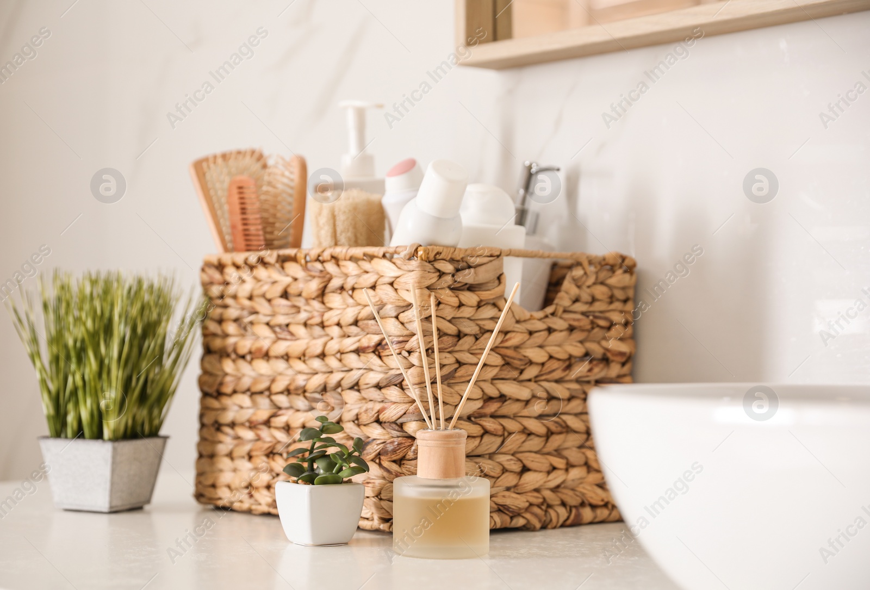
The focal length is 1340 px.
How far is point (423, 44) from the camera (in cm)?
135.1
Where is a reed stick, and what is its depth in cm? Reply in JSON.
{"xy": [483, 358], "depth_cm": 103.9}
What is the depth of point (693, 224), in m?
1.164
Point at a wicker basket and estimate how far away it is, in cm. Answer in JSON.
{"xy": [359, 385], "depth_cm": 108.8}
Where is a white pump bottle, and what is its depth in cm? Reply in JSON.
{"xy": [356, 150], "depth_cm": 122.9}
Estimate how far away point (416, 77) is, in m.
1.356
